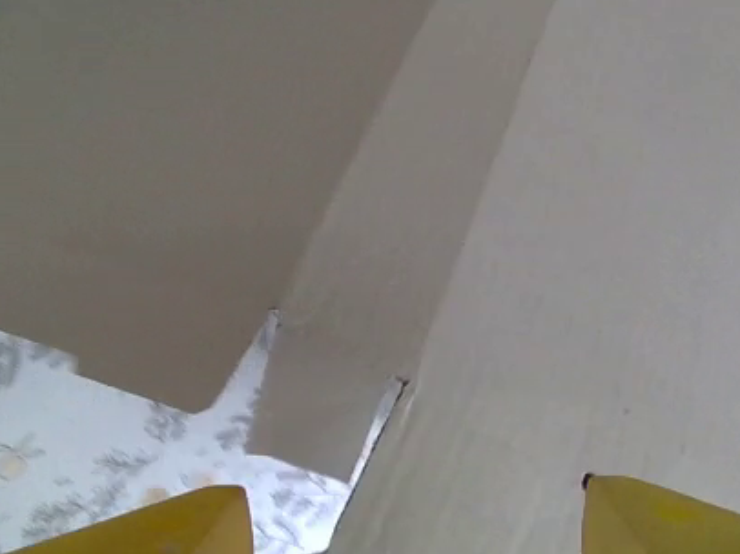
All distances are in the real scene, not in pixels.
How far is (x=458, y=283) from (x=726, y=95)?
12.1 cm

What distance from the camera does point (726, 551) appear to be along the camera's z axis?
7.0cm

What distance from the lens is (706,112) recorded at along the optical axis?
201 millimetres

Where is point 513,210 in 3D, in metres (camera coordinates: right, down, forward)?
(0.033, -0.015, 0.161)

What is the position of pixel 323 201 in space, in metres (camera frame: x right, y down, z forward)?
(-0.010, -0.016, 0.155)

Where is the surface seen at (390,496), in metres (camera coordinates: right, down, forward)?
(0.004, 0.041, 0.134)

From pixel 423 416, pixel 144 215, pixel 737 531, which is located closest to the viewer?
pixel 737 531

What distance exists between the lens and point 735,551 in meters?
0.070

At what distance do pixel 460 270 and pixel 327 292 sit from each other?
0.093 feet

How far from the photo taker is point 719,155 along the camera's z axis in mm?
198

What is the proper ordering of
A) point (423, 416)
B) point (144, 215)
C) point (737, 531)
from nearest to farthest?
point (737, 531), point (423, 416), point (144, 215)

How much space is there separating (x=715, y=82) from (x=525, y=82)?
74mm

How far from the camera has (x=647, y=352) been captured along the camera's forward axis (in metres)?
0.165

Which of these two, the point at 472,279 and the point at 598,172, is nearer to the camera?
the point at 472,279

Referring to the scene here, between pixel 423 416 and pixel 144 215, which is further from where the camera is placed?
pixel 144 215

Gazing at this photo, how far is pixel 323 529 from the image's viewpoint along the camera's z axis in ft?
1.262

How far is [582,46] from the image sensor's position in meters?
0.187

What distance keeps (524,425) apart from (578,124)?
0.259ft

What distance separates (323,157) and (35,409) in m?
0.160

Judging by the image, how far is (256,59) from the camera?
0.592ft

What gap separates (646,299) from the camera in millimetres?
169

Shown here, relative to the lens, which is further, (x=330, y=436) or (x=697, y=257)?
(x=697, y=257)

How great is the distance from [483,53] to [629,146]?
4.6 cm
